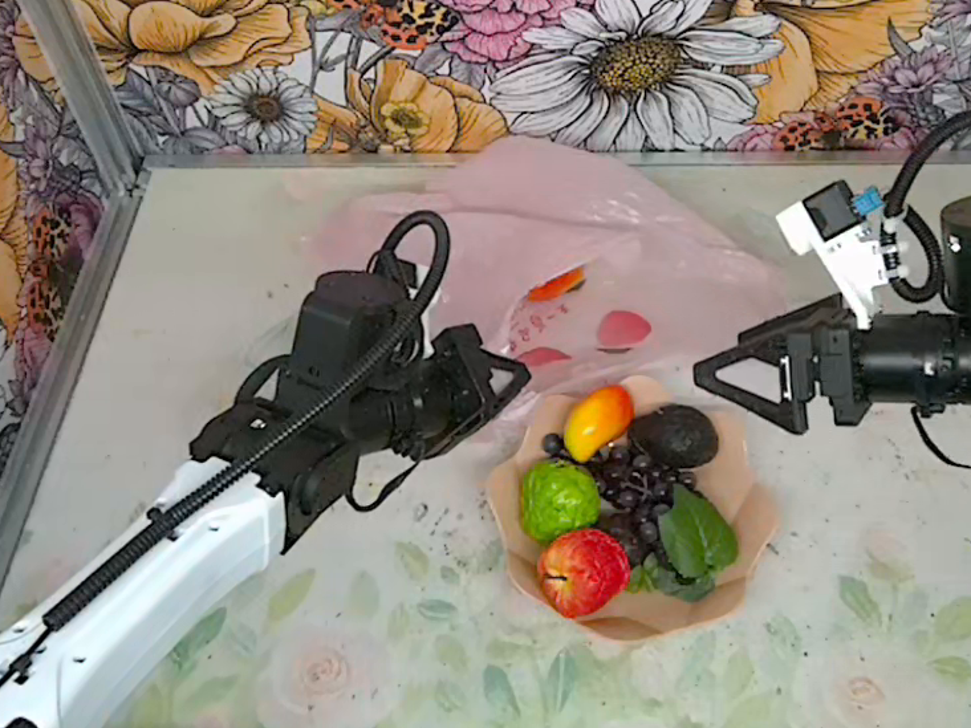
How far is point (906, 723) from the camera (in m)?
0.832
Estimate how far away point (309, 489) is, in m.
0.595
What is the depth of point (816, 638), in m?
0.868
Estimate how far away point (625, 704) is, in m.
0.833
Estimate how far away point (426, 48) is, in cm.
116.6
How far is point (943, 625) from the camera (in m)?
0.875
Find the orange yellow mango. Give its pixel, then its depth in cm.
(598, 418), 92.0 cm
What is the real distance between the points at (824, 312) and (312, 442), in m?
0.330
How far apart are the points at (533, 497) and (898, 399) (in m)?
0.360
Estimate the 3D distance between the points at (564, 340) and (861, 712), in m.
0.449
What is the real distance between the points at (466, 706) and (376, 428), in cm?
30.4
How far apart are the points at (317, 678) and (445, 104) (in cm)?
66.5
